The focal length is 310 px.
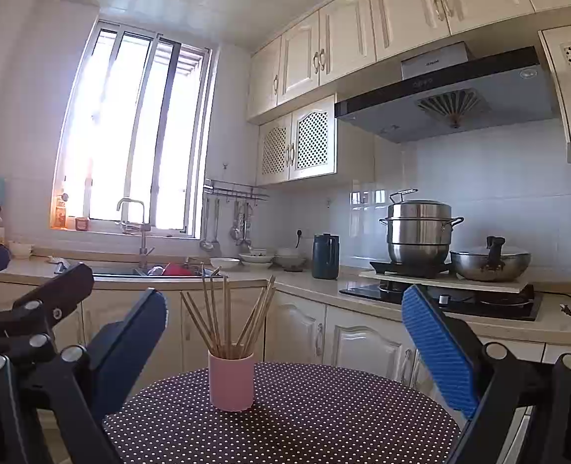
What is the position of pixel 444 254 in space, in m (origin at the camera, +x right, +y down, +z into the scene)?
(0.611, 0.097, 1.068)

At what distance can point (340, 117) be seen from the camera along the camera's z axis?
1231 mm

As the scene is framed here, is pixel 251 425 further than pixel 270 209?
No

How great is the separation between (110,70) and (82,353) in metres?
2.03

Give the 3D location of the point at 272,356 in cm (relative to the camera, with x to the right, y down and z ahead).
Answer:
(-6.2, 61.5, 142.0)

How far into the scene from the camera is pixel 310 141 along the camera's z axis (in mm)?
1640

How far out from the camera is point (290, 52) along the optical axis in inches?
63.81

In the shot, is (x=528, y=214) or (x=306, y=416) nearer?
(x=306, y=416)

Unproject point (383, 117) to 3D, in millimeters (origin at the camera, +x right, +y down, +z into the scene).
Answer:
(423, -483, 1196)

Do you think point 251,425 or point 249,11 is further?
point 249,11

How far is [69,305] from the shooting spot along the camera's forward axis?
0.359 feet

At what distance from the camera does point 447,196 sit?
131.3 centimetres

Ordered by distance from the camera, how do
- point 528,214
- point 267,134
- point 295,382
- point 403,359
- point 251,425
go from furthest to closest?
point 267,134 > point 528,214 > point 403,359 > point 295,382 > point 251,425

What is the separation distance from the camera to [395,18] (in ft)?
3.36

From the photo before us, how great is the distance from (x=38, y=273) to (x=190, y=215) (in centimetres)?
108.6

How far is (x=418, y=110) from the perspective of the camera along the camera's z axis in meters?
1.10

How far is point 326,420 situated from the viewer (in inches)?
17.89

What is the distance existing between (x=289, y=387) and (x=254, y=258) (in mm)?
1300

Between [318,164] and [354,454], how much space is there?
1412 mm

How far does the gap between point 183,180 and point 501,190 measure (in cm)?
178.9

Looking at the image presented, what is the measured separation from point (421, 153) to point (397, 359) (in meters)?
1.03

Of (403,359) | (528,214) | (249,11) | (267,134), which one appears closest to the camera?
(403,359)

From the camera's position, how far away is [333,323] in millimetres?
1116
